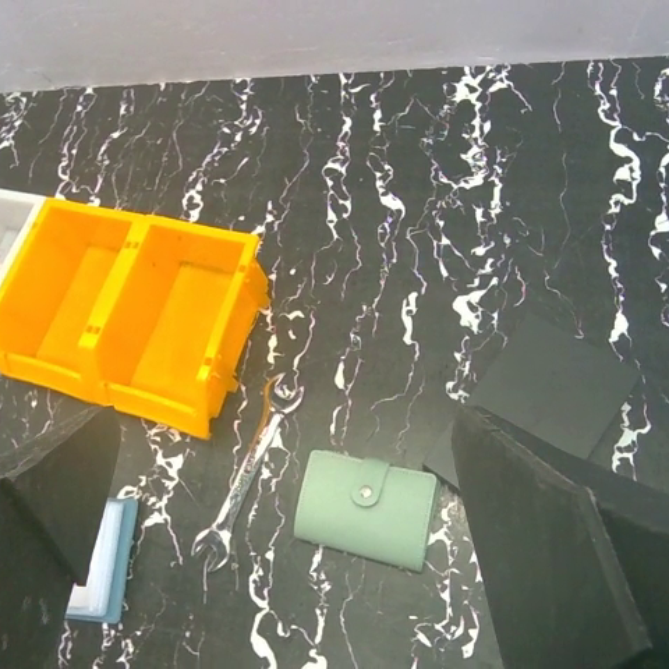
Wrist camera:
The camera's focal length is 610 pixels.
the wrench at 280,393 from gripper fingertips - 16.3 in
